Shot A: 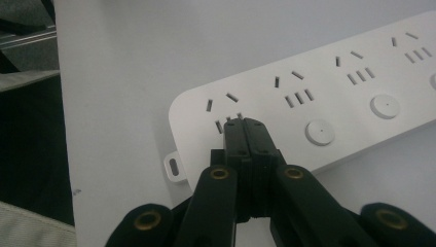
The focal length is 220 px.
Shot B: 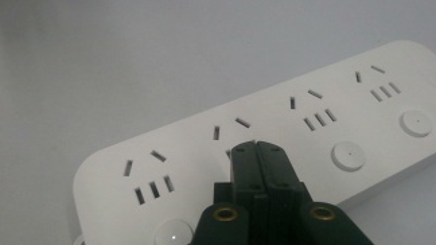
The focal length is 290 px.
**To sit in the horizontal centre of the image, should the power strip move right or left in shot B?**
left

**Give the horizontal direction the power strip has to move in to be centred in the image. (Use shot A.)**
left

